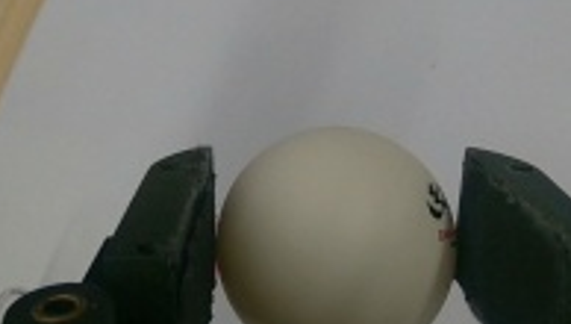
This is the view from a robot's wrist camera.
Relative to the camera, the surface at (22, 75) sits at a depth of 0.401 metres.
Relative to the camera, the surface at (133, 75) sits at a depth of 0.376 metres.
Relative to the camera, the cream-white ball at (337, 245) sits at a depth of 0.083 metres.
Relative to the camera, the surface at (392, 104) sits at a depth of 0.324 metres.
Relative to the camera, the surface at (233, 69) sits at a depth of 0.357 metres.
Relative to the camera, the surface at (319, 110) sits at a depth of 0.335 metres.
